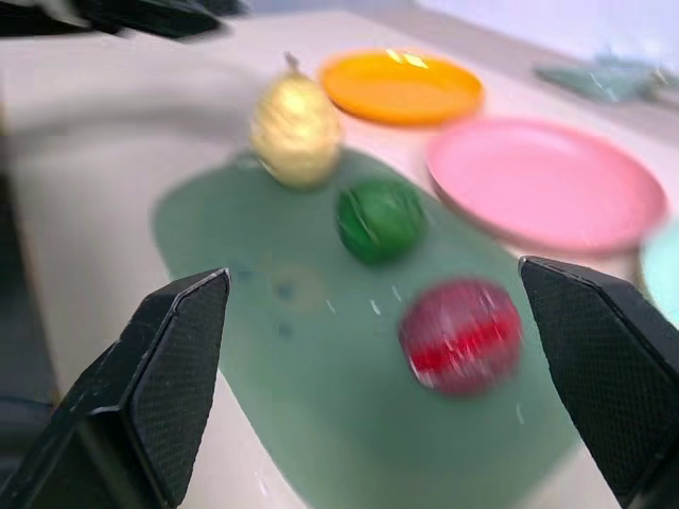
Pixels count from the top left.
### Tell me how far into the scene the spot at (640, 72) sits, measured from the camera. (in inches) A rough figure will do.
Depth: 21in.

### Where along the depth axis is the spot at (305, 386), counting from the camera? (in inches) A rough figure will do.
I'd estimate 9in.

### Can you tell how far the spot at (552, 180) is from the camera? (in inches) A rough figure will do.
It's roughly 14in from the lens.

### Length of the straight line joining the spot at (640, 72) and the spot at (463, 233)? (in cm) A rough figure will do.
About 42cm.

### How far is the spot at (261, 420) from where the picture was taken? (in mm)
About 205mm.

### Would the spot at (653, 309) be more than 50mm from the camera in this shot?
Yep

